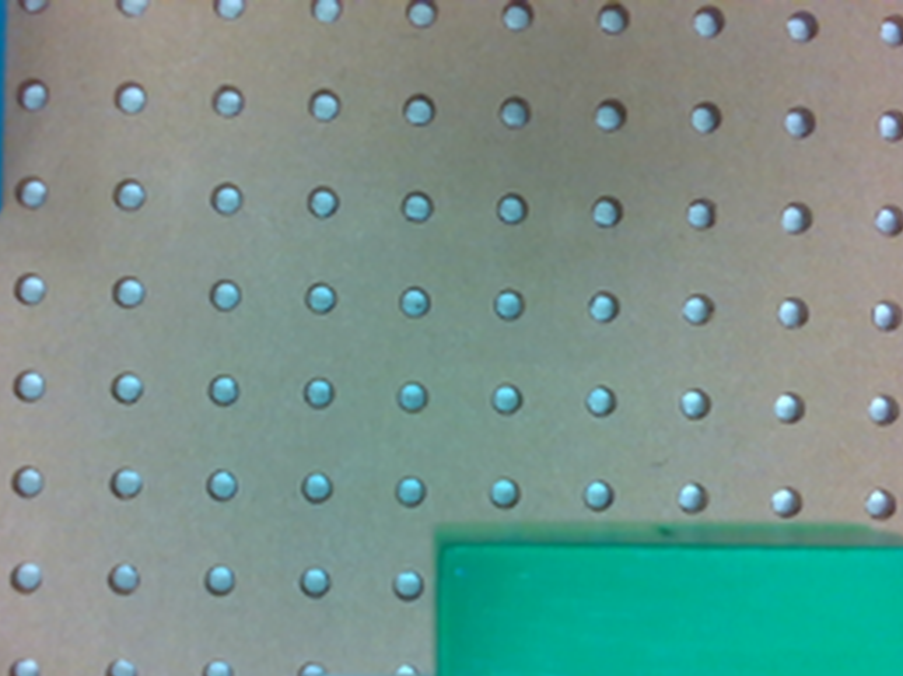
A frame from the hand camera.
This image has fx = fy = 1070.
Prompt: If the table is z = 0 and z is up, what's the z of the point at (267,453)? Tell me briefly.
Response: Its height is 0.0 cm.

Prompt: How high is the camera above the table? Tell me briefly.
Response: It's 28.9 cm up.

